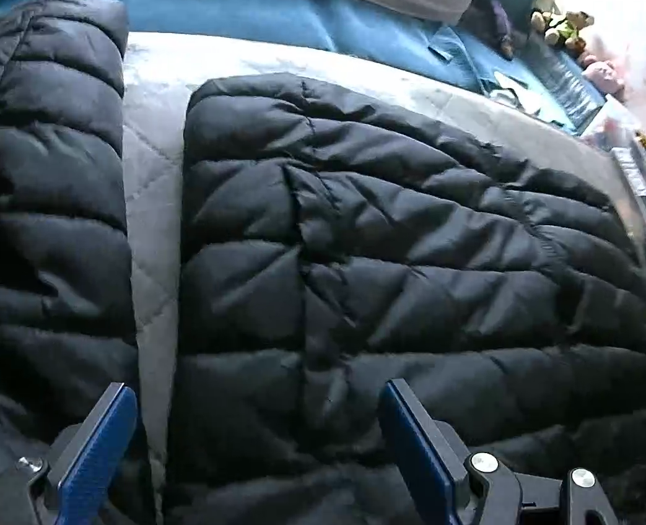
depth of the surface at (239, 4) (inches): 37
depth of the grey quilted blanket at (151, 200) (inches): 8
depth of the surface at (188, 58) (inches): 10
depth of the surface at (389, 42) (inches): 43
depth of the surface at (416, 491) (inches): 3
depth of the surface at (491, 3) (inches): 54
